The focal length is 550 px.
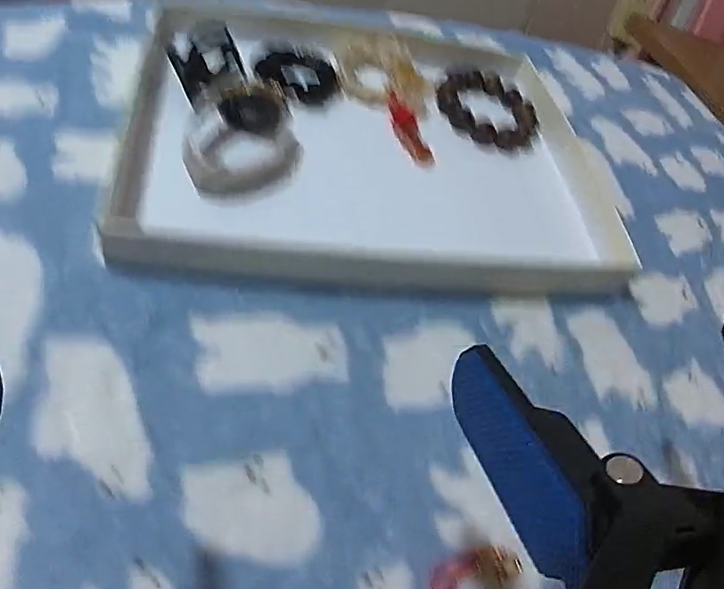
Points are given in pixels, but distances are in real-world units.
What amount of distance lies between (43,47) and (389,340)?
34.1 centimetres

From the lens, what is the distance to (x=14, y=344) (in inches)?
8.83

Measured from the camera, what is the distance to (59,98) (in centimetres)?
32.0

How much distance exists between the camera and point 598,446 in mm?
289

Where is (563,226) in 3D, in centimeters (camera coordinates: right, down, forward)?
(14.9, -4.4, 38.5)

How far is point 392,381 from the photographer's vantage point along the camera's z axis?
0.278m

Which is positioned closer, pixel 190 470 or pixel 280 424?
pixel 190 470

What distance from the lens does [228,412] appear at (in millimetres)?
244

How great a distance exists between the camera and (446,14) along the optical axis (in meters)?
1.233

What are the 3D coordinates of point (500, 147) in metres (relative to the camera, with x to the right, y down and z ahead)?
(0.111, -0.108, 0.410)

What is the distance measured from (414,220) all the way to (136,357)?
0.188 m

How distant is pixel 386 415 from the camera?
10.50 inches

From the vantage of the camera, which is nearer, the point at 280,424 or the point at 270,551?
the point at 270,551

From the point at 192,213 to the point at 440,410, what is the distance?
174 millimetres

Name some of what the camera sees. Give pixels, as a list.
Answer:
- white-strap watch (242,154)
- dark bead bracelet (488,101)
- white tray (358,248)

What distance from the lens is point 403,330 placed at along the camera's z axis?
0.297m

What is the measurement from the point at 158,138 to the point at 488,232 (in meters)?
0.225

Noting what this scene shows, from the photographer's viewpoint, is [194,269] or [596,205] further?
[596,205]
